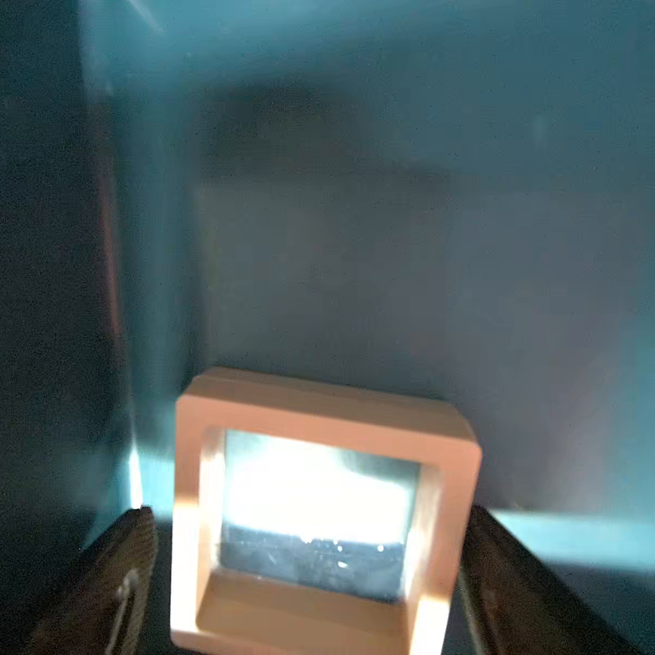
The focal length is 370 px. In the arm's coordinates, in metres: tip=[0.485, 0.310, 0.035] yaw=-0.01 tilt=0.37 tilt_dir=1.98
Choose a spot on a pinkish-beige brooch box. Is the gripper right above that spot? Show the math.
Pinkish-beige brooch box: at (320, 408)
Going straight down, the gripper lands at: (308, 495)
Offset right in the picture ~ 0.005 m
Offset up in the picture ~ 0.032 m
Picture right, in the arm's axes = (cos(yaw), sin(yaw)) = (cos(-0.01), sin(-0.01)) = (1.000, -0.010)
Picture up, in the arm's axes = (-sin(yaw), cos(yaw)) = (0.010, 1.000)
Move = offset right * picture right + offset up * picture up = 0.005 * (1.000, -0.010) + 0.032 * (0.010, 1.000) = (0.005, 0.032) m
Target = tip + move = (0.485, 0.310) + (0.005, 0.032) = (0.490, 0.342) m
Length of the move = sqrt(0.005**2 + 0.032**2) = 0.032 m
Lined up (within 0.02 m)? 0.032 >= 0.02, so no
